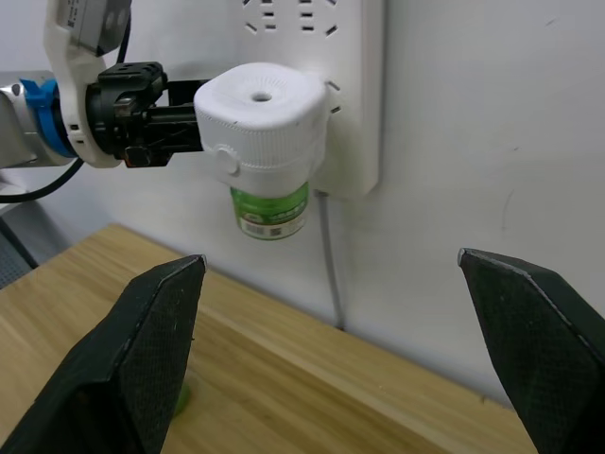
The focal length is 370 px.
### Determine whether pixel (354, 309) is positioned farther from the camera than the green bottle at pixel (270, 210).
yep

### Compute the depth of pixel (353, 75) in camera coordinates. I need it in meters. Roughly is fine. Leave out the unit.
0.19

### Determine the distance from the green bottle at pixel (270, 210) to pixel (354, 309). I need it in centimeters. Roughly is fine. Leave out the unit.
20

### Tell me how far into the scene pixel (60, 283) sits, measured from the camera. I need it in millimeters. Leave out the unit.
459

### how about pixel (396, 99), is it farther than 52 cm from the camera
nope

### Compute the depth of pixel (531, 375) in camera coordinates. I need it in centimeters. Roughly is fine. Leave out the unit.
7

